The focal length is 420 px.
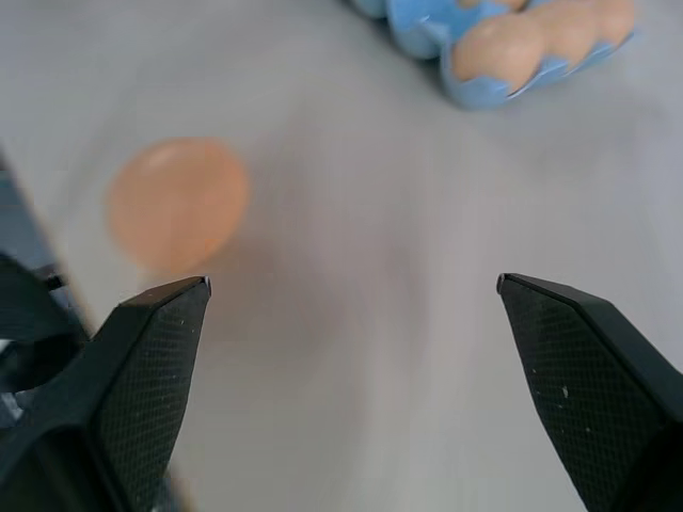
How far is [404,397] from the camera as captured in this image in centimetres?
14.8

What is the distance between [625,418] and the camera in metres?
0.06

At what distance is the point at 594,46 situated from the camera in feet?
0.81

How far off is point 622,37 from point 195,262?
274 millimetres

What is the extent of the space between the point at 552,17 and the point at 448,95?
0.224 feet

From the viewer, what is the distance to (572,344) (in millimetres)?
73

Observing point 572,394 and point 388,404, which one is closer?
point 572,394

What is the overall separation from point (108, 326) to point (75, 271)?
103 mm

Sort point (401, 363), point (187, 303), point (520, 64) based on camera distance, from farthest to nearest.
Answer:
point (520, 64)
point (401, 363)
point (187, 303)

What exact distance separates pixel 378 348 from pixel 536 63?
17.0 centimetres

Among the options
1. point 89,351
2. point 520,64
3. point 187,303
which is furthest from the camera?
point 520,64

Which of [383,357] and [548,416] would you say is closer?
[548,416]

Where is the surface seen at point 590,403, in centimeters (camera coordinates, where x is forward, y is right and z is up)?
(6.8, 4.1, -2.4)

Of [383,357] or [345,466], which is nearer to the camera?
[345,466]

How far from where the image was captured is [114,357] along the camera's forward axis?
0.06 meters

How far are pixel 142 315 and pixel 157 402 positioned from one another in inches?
0.59

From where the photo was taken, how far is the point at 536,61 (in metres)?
0.22

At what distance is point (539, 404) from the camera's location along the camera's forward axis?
85mm

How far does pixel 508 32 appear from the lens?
0.21 meters

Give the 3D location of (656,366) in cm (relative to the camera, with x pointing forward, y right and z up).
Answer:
(6.2, 4.7, -1.7)

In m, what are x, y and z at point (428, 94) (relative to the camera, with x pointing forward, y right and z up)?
(0.247, 0.054, 0.093)

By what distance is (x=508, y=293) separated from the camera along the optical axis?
0.10 metres
